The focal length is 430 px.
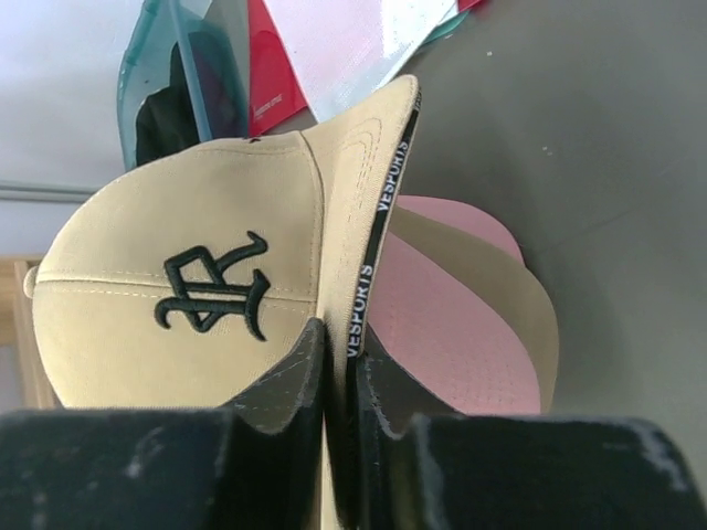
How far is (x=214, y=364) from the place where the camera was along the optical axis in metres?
0.16

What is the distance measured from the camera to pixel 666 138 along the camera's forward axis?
9.22 inches

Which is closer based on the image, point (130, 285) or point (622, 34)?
point (130, 285)

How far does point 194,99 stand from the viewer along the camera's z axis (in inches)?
18.36

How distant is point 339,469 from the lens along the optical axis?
0.10m

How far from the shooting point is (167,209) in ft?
0.59

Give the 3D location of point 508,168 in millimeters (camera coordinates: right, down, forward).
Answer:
(108, -70, 300)

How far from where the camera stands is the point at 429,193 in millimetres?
350

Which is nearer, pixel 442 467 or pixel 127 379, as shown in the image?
pixel 442 467

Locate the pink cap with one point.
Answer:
[443,342]

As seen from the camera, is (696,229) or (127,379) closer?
(127,379)

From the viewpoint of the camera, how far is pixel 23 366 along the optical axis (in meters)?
0.61

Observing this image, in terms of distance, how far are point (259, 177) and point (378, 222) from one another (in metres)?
0.10

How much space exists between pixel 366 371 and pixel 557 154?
0.24 m

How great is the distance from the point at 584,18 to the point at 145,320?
29.6 cm

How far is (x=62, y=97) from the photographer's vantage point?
68.0 centimetres

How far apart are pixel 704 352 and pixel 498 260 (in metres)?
0.12

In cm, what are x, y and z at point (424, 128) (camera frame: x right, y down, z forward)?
(5.8, -11.3, 35.0)
